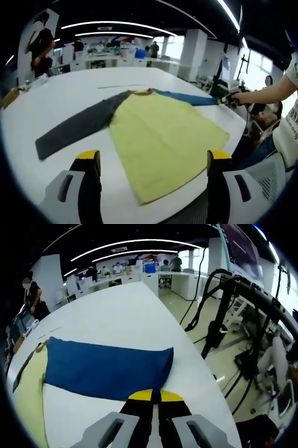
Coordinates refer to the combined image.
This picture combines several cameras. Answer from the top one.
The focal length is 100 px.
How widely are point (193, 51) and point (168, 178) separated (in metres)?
4.374

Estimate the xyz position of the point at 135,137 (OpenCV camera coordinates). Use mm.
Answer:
(-46, 71, 246)

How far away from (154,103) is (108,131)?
234mm

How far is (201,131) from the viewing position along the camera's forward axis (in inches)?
11.88

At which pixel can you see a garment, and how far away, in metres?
(163, 135), 0.266 metres

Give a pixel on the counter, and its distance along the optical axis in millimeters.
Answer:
[70,89], 432 millimeters

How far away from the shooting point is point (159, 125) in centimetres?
30.0

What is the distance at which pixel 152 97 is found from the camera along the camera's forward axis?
1.516 ft

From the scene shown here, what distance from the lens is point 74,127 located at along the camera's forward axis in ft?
0.727

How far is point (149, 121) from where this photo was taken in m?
0.309

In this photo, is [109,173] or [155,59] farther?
[155,59]

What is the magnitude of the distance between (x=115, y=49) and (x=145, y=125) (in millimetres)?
5750

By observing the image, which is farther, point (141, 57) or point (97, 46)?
point (97, 46)

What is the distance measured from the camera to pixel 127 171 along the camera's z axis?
0.545ft

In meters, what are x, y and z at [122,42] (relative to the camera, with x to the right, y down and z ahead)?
(-1.780, -3.910, 4.485)

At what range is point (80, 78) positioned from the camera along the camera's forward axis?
0.594 m

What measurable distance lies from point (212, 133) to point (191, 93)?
370 mm

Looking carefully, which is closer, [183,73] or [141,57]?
[141,57]

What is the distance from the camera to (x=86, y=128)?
9.19 inches
